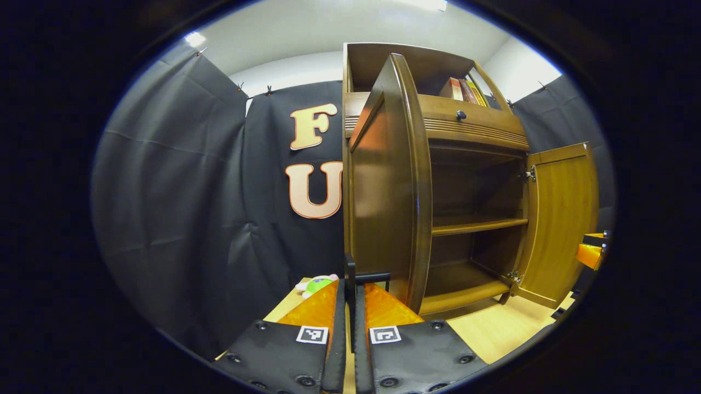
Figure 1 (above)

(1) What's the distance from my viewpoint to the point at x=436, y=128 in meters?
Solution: 0.347 meters
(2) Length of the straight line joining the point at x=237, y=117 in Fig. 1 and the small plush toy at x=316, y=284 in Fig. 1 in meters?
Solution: 1.137 meters
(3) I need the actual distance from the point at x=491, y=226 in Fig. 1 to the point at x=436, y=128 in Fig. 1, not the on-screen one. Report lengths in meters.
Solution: 0.312 meters
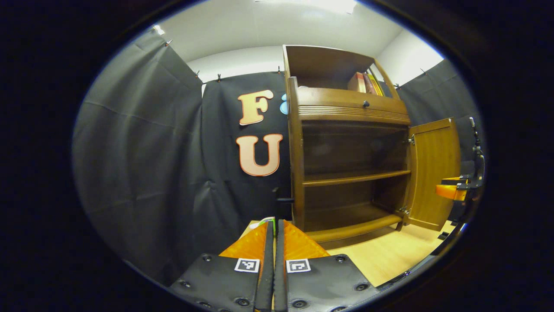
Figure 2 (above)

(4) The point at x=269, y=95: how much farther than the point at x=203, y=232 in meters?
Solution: 0.246 meters
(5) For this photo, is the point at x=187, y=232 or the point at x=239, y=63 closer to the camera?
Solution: The point at x=187, y=232
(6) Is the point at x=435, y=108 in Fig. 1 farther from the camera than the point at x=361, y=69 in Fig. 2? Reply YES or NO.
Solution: NO
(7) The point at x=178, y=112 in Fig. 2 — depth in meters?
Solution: 0.675 meters
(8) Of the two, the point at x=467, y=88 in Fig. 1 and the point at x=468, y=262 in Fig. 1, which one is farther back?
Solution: The point at x=468, y=262 in Fig. 1
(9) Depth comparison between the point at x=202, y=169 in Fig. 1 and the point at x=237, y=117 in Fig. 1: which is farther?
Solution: The point at x=237, y=117 in Fig. 1
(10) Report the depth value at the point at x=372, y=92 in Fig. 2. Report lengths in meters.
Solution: 0.564 meters
